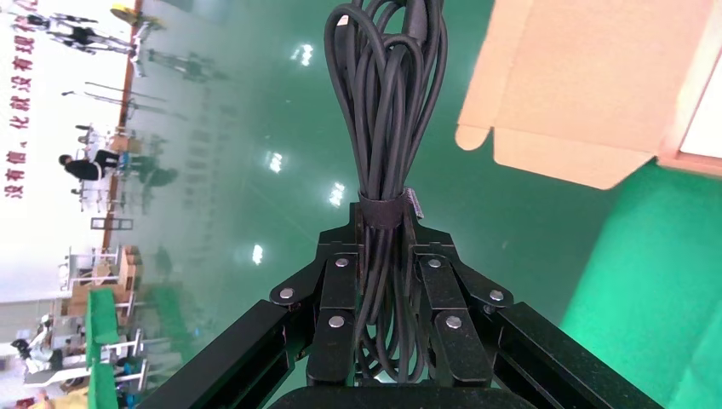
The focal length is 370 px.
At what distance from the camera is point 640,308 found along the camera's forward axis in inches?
15.06

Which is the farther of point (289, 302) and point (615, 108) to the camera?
point (615, 108)

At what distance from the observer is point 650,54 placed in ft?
1.23

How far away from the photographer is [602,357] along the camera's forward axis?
405 millimetres

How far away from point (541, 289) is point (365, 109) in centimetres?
41.1

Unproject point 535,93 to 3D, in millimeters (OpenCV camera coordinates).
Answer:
(217, -145, 461)

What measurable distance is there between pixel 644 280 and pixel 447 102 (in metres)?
0.34

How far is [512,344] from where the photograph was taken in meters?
0.10

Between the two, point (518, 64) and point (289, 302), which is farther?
point (518, 64)

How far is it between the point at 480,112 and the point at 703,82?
232 millimetres

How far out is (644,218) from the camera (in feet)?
1.26

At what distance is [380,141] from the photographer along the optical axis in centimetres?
13.5

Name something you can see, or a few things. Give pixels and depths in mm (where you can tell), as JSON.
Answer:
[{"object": "data cable", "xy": [388, 103]}, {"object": "flap lid", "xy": [596, 85], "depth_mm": 409}]

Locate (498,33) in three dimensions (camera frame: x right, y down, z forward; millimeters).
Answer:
(186, -238, 501)

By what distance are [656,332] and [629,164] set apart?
175mm

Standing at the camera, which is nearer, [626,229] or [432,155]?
[626,229]

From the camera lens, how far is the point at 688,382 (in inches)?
13.97

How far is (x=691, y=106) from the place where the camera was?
1.164 ft
